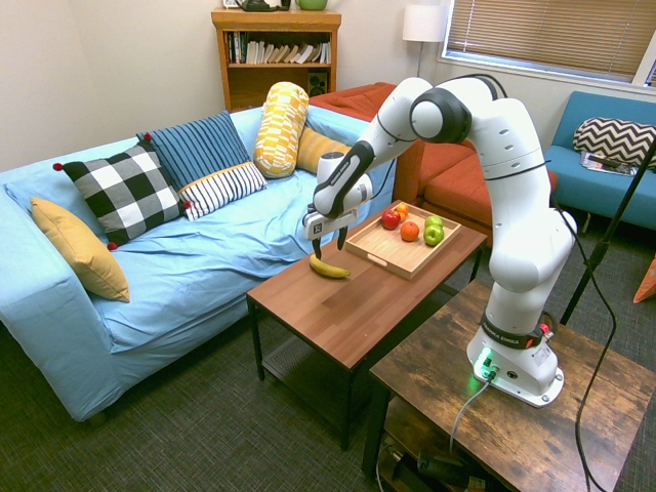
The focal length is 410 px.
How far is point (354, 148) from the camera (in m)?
0.956
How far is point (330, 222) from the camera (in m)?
1.261
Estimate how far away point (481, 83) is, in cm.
80.3
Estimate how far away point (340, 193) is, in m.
1.023
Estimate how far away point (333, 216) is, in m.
1.079
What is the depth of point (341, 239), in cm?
134.3
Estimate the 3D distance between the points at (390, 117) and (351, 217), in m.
0.464
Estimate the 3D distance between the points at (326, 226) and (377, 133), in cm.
40.0
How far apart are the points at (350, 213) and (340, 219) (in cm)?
4.0
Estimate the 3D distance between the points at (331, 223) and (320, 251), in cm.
10.2
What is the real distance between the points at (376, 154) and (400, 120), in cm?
9.6
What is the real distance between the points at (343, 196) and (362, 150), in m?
0.139
